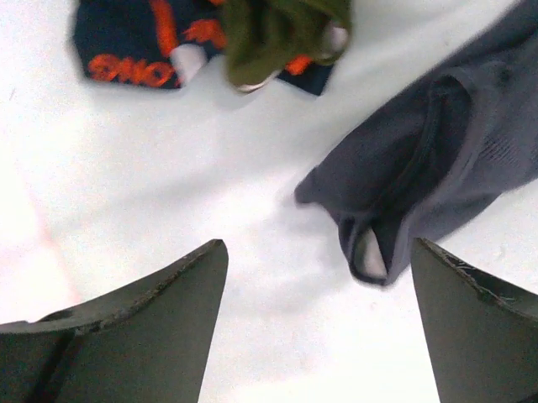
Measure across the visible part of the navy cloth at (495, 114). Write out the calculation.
True size ≈ 8.2 cm
Opposite edges: (454, 54), (537, 176)
Size in pixels = √((537 - 454)² + (176 - 54)²) = 148 px
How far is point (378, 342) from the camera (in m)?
0.27
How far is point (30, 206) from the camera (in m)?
0.41
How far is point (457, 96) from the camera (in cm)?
19.5
